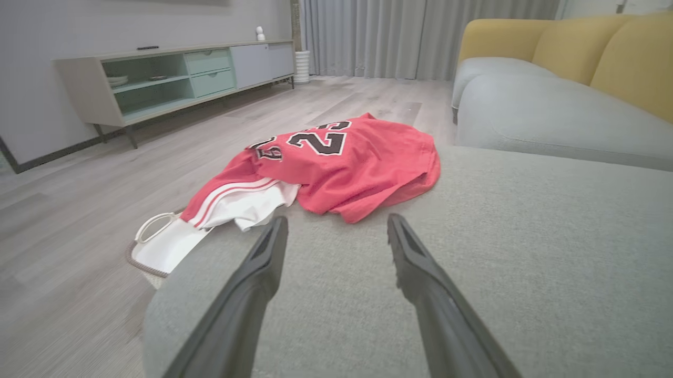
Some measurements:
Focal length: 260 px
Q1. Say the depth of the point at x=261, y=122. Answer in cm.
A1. 192.3 cm

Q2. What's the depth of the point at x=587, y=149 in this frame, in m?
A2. 0.582 m

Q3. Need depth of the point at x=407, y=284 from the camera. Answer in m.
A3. 0.084 m

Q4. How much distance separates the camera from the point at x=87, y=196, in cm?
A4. 108.6 cm

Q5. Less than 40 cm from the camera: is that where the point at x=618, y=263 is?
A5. yep

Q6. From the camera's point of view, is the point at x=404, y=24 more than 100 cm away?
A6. yep

